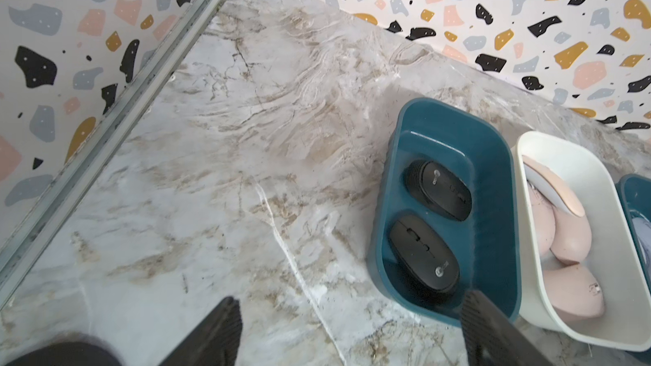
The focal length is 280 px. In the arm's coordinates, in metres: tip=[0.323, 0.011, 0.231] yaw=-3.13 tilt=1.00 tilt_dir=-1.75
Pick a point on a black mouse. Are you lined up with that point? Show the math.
Black mouse: pixel (434, 185)
Where the gripper would land if it went straight down: (287, 313)
Gap right in the picture: about 0.172 m
Gap up in the picture: about 0.133 m
Picture right, in the arm's axes = (cos(yaw), sin(yaw)) = (cos(-3.13), sin(-3.13)) = (-1.000, -0.012)
Picture up, in the arm's axes = (-sin(yaw), cos(yaw)) = (0.012, -1.000)
Move = gap right * picture right + gap up * picture up = 0.172 * (-1.000, -0.012) + 0.133 * (0.012, -1.000) = (-0.170, -0.135) m
Goal = tip + move = (0.323, 0.011) + (-0.170, -0.135) = (0.153, -0.124) m
Distance to move = sqrt((-0.170)^2 + (-0.135)^2) = 0.217 m
Lined up (within 0.02 m)? 0.217 >= 0.02, so no
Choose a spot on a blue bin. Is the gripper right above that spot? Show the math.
Blue bin: pixel (437, 132)
Where the gripper would land if it went straight down: (287, 313)
Gap right in the picture: about 0.193 m
Gap up in the picture: about 0.214 m
Picture right, in the arm's axes = (cos(yaw), sin(yaw)) = (cos(-3.13), sin(-3.13)) = (-1.000, -0.012)
Picture up, in the arm's axes = (-sin(yaw), cos(yaw)) = (0.012, -1.000)
Move = gap right * picture right + gap up * picture up = 0.193 * (-1.000, -0.012) + 0.214 * (0.012, -1.000) = (-0.190, -0.216) m
Goal = tip + move = (0.323, 0.011) + (-0.190, -0.216) = (0.133, -0.205) m
Distance to move = sqrt((-0.190)^2 + (-0.216)^2) = 0.288 m
Lined up (within 0.02 m)? 0.288 >= 0.02, so no
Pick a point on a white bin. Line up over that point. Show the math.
White bin: pixel (626, 329)
Where the gripper would land if it went straight down: (287, 313)
Gap right in the picture: about 0.391 m
Gap up in the picture: about -0.020 m
Picture right, in the arm's axes = (cos(yaw), sin(yaw)) = (cos(-3.13), sin(-3.13)) = (-1.000, -0.012)
Picture up, in the arm's axes = (-sin(yaw), cos(yaw)) = (0.012, -1.000)
Move = gap right * picture right + gap up * picture up = 0.391 * (-1.000, -0.012) + (-0.020) * (0.012, -1.000) = (-0.391, 0.015) m
Goal = tip + move = (0.323, 0.011) + (-0.391, 0.015) = (-0.068, 0.026) m
Distance to move = sqrt((-0.391)^2 + 0.015^2) = 0.391 m
Lined up already (within 0.02 m)? 0.391 >= 0.02, so no
